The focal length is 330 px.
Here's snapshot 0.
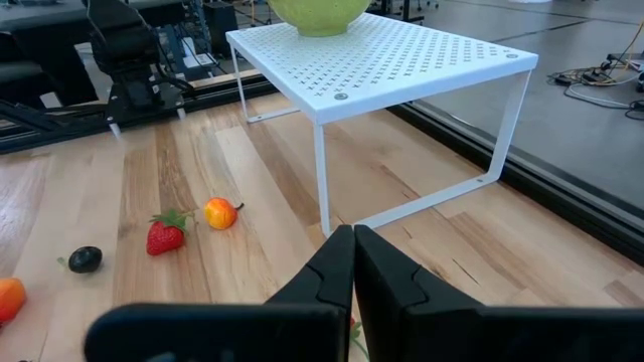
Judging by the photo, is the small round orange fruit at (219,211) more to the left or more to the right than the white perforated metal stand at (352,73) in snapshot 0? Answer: left
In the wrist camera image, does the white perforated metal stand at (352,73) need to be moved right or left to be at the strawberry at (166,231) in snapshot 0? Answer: left
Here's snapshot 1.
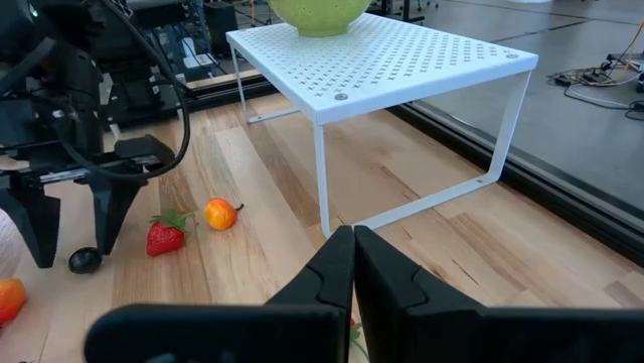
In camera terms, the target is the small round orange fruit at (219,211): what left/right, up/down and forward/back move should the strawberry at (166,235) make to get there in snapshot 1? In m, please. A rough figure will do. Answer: right: 0.04, up: 0.02 and forward: 0.02
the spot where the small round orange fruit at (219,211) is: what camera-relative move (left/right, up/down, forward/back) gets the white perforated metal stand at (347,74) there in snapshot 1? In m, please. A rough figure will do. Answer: left: 0.12, down: 0.12 and forward: 0.05
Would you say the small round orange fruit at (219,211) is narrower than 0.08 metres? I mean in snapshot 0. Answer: Yes.
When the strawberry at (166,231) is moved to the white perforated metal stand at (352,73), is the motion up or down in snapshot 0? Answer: up
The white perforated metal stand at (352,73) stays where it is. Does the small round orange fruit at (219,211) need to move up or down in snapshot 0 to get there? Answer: up
